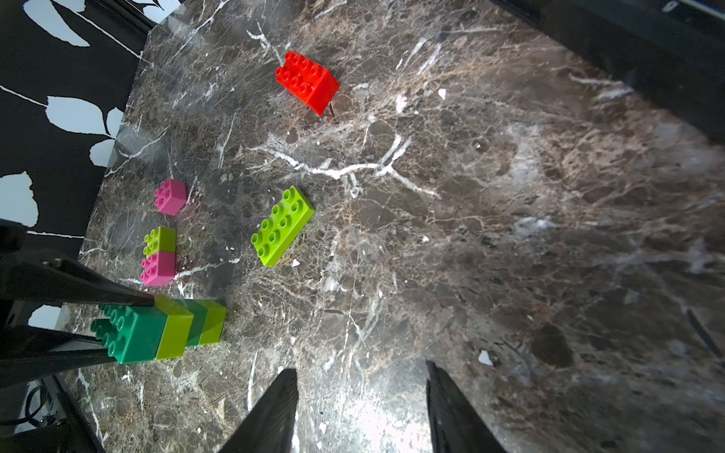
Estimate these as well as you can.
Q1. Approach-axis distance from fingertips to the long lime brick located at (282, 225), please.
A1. 13.5cm.

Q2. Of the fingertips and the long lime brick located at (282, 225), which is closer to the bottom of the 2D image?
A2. The fingertips.

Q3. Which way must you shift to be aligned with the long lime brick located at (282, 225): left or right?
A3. Left.

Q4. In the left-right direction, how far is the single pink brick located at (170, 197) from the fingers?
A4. Left: 24.5cm.

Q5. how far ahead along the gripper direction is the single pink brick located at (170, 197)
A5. 24.5cm.

